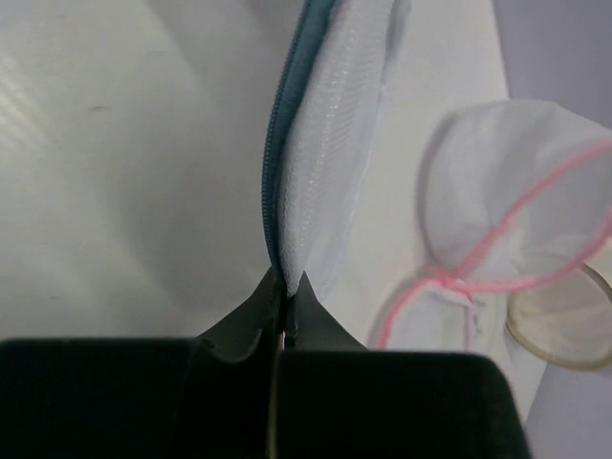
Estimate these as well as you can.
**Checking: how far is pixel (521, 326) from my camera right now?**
It's 55.2 cm away.

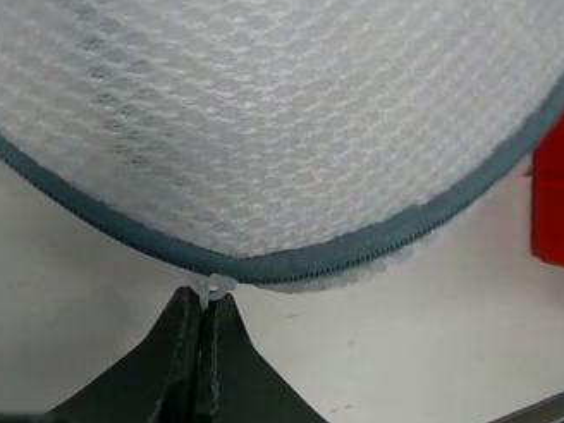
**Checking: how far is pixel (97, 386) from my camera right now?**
It's 8.9 cm away.

